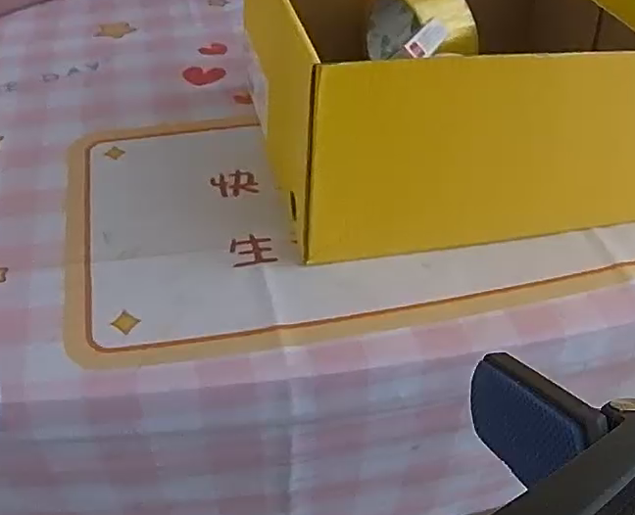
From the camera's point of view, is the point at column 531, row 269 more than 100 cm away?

no

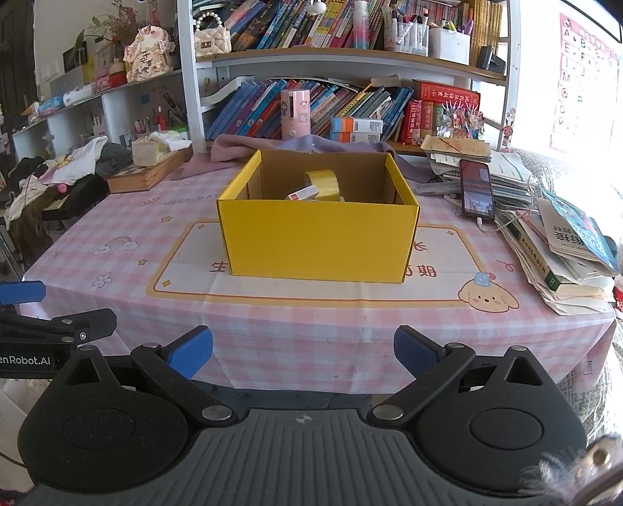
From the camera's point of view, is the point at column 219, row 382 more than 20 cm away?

yes

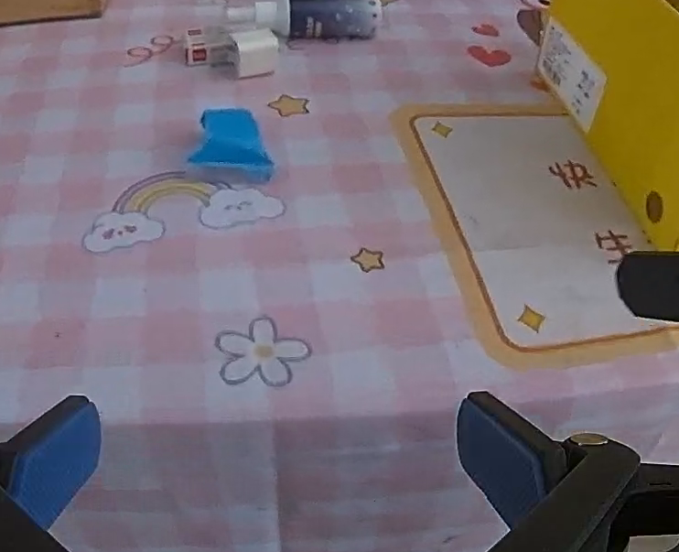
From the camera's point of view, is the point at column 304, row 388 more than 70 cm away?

no

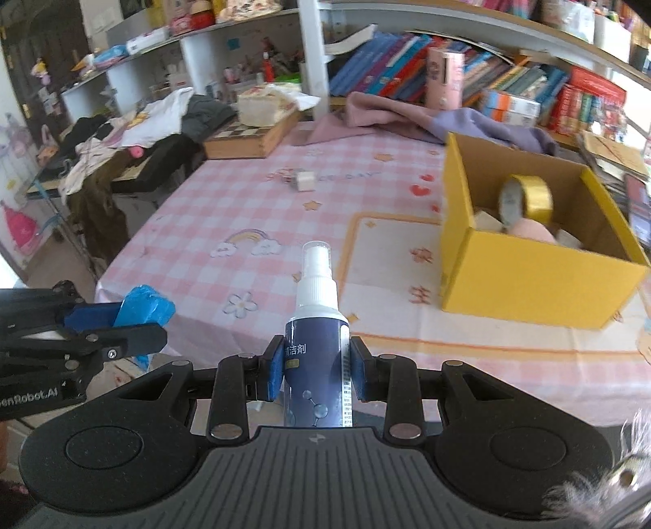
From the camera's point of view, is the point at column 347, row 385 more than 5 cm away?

yes

